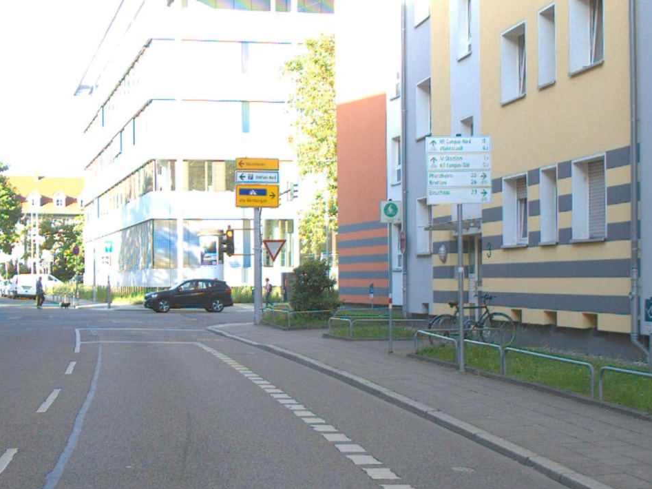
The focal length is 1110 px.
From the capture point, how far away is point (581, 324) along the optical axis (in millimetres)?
19595

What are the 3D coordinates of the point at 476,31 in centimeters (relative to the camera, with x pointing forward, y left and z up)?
(2469, -324, 439)

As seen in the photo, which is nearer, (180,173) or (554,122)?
(554,122)

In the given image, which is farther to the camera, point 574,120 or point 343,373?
point 574,120

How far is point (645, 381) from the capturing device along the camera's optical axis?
14.0 metres

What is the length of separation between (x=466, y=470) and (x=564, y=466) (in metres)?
0.78

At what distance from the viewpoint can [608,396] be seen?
13.3m

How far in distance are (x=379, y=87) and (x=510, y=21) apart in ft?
55.6

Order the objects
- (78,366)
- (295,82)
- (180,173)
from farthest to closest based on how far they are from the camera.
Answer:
(180,173) > (295,82) > (78,366)

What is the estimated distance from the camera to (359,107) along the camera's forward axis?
41.7 metres

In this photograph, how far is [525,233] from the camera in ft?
75.5

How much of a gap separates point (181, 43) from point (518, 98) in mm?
48691

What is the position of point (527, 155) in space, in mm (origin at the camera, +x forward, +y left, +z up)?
(21919, -3844, 1616)

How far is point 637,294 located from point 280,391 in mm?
5771

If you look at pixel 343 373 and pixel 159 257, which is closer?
pixel 343 373

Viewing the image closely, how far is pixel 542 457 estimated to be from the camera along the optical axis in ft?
31.4

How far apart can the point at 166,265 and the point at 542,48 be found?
53354mm

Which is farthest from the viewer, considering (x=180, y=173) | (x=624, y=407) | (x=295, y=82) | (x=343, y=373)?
(x=180, y=173)

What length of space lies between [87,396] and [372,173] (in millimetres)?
26693

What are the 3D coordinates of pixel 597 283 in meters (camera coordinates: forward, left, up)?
(19.09, -4.49, -0.62)

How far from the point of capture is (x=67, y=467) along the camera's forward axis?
29.0 ft

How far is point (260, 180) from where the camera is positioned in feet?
123

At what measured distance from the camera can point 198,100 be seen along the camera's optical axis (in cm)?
7341
